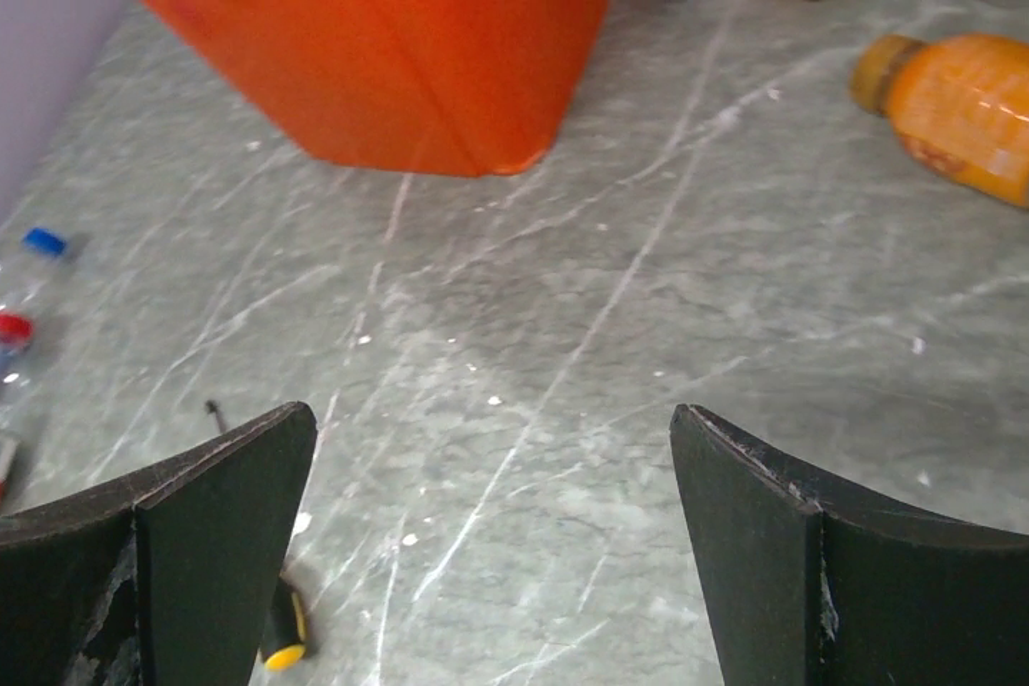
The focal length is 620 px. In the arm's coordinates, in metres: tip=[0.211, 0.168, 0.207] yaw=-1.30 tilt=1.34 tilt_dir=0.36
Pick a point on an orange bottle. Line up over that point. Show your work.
Orange bottle: at (995, 106)
Going straight down, the gripper lands at: (645, 536)
Offset right in the picture ≈ 0.189 m
Offset up in the picture ≈ 0.176 m
Picture right, in the arm's axes = (cos(yaw), sin(yaw)) = (cos(-1.30), sin(-1.30)) = (0.267, -0.964)
Picture up, in the arm's axes = (-sin(yaw), cos(yaw)) = (0.964, 0.267)
Move = offset right * picture right + offset up * picture up = 0.189 * (0.267, -0.964) + 0.176 * (0.964, 0.267) = (0.220, -0.135) m
Goal = tip + move = (0.211, 0.168) + (0.220, -0.135) = (0.431, 0.033) m
Length of the move = sqrt(0.220^2 + (-0.135)^2) = 0.258 m
Lined up already (within 0.02 m)? 0.258 >= 0.02, so no
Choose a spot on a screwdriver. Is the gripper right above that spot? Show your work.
Screwdriver: at (283, 636)
Going straight down, the gripper lands at: (645, 536)
Offset right in the picture ≈ -0.195 m
Offset up in the picture ≈ -0.048 m
Picture right, in the arm's axes = (cos(yaw), sin(yaw)) = (cos(-1.30), sin(-1.30)) = (0.267, -0.964)
Picture up, in the arm's axes = (-sin(yaw), cos(yaw)) = (0.964, 0.267)
Move = offset right * picture right + offset up * picture up = -0.195 * (0.267, -0.964) + (-0.048) * (0.964, 0.267) = (-0.098, 0.175) m
Goal = tip + move = (0.211, 0.168) + (-0.098, 0.175) = (0.113, 0.343) m
Length of the move = sqrt((-0.098)^2 + 0.175^2) = 0.201 m
Lined up (within 0.02 m)? 0.201 >= 0.02, so no
